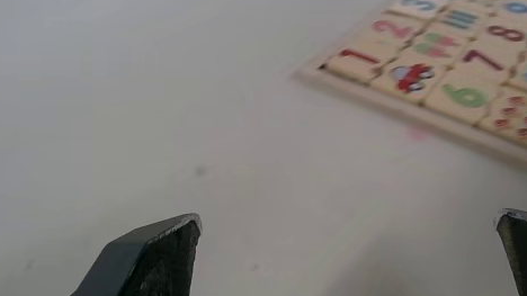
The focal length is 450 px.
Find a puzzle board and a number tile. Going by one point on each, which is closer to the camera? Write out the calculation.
Puzzle board: at (484, 54), depth ≈ 23.6 cm
Number tile: at (462, 96), depth ≈ 20.9 cm
Compare the depths: 20.9 < 23.6
Answer: number tile
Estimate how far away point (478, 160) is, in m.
0.187
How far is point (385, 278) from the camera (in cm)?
14.5
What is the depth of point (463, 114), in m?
0.201
